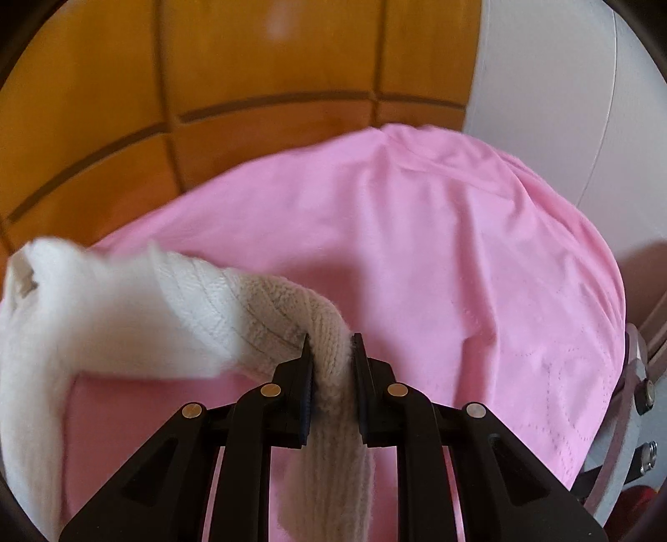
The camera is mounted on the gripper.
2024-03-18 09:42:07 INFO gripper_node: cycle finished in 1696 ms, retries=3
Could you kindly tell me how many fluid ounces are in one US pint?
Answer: 16 US fluid ounces
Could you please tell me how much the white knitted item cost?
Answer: I can't tell its price from the photo.
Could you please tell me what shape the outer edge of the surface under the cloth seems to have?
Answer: Curved, rounded
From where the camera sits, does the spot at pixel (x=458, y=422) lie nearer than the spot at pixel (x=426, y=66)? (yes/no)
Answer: Yes.
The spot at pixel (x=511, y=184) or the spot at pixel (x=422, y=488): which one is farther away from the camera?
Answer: spot at pixel (x=511, y=184)
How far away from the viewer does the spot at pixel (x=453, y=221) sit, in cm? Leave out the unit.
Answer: 31.0
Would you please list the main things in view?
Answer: Pink fabric, white knitted item, black gripper jaws, brown panelled surface
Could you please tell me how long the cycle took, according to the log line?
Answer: 1696 ms
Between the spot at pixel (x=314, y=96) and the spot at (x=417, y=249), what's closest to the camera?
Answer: spot at (x=417, y=249)
